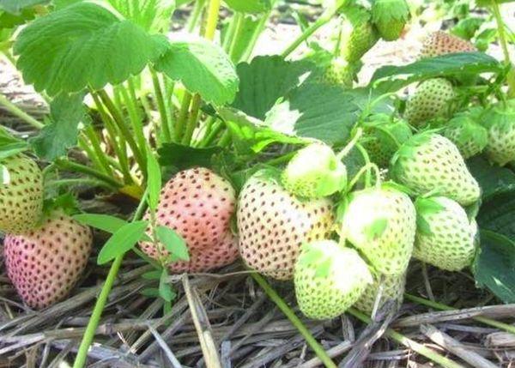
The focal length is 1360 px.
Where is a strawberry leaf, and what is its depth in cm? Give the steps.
Location: (201, 69)
Opposite edges: (166, 50), (237, 90)
Span in the image = √((237 − 166)² + (90 − 50)²) = 81 px
Real span ≈ 2.4 cm
Depth = focal length × real span ÷ span in the image = 1360 × 2.4 ÷ 81 = 40.3 cm
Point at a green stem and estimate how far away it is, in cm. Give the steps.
Location: (113, 139)
Opposite edges: (93, 93), (130, 182)
Span in the image = √((130 − 93)² + (182 − 93)²) = 96 px
Real span ≈ 3.4 cm
Depth = focal length × real span ÷ span in the image = 1360 × 3.4 ÷ 96 = 48.2 cm
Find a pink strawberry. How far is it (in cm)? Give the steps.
Location: (197, 220)
Opposite edges: (194, 168), (201, 271)
Span in the image = √((201 − 194)² + (271 − 168)²) = 103 px
Real span ≈ 3.2 cm
Depth = focal length × real span ÷ span in the image = 1360 × 3.2 ÷ 103 = 42.3 cm
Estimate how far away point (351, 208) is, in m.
0.40
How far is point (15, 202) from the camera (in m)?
0.42
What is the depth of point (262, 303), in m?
0.44
